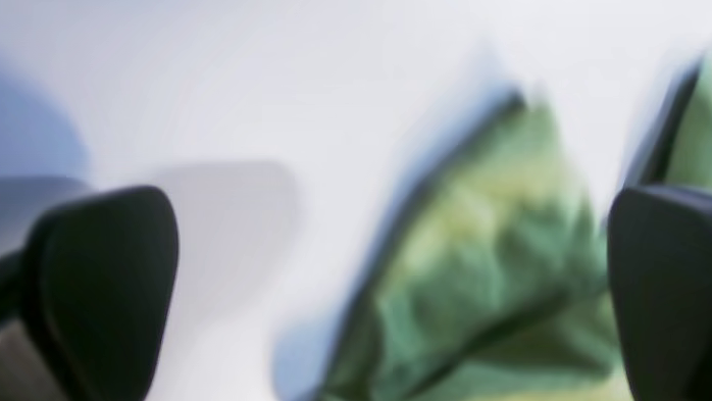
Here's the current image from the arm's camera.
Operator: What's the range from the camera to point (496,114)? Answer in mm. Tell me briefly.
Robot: Approximately 203 millimetres.
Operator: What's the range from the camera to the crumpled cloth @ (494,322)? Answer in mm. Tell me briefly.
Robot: Approximately 211 millimetres.
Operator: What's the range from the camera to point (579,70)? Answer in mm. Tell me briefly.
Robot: Approximately 228 millimetres.
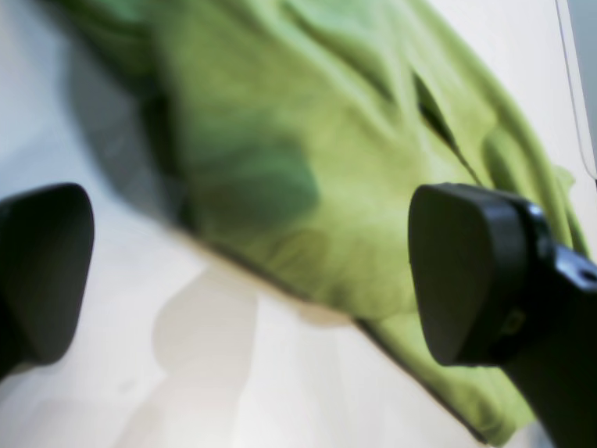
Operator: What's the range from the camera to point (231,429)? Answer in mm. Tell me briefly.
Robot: Approximately 134 millimetres.
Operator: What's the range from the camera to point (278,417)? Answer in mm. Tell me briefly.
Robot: Approximately 148 millimetres.
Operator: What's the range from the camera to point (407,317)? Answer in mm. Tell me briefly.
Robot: Approximately 194 millimetres.
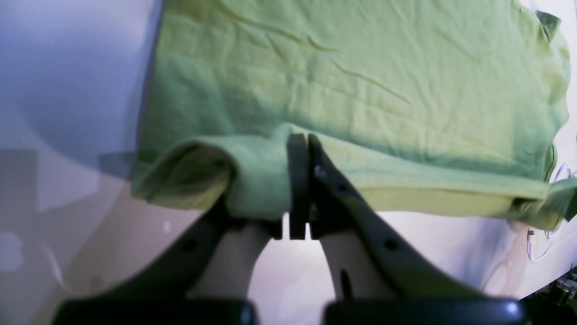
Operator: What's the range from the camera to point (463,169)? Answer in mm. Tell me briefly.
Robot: Approximately 269 millimetres.
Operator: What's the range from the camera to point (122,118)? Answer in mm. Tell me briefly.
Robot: Approximately 131 millimetres.
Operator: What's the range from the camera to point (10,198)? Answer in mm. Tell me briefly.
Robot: Approximately 114 millimetres.
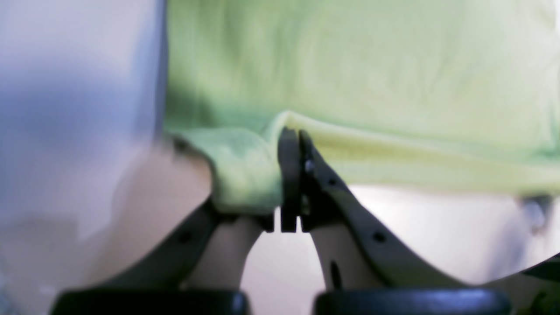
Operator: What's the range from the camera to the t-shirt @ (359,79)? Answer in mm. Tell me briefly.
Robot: Approximately 197 millimetres.
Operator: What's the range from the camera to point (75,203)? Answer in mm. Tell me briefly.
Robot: Approximately 145 millimetres.
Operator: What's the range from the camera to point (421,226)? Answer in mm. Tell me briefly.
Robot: Approximately 245 millimetres.
